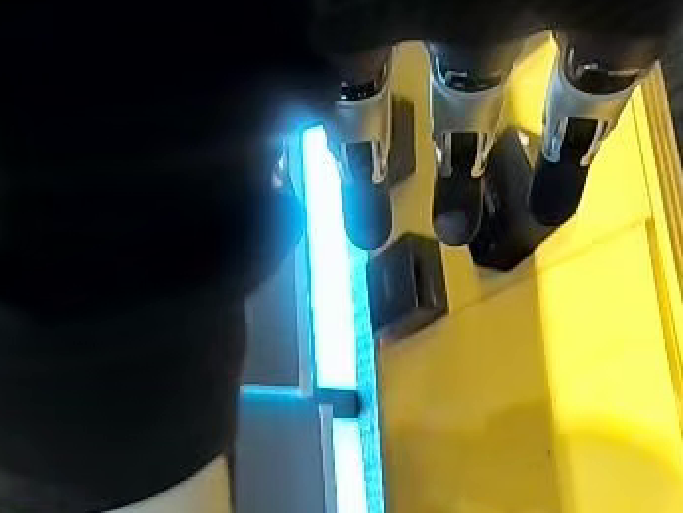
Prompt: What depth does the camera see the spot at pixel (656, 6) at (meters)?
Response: ~0.075 meters.

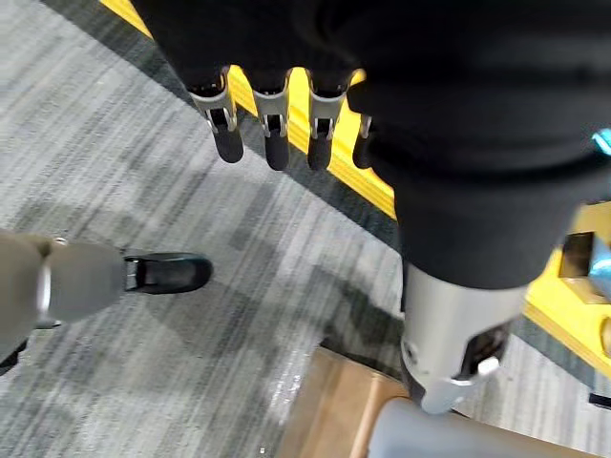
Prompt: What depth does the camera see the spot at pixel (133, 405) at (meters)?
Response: ~0.506 meters.

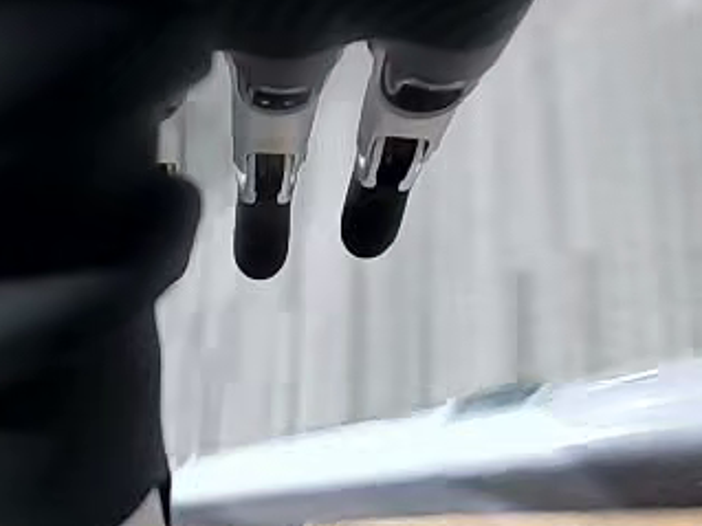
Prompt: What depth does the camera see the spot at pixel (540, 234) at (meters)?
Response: ~0.728 meters.

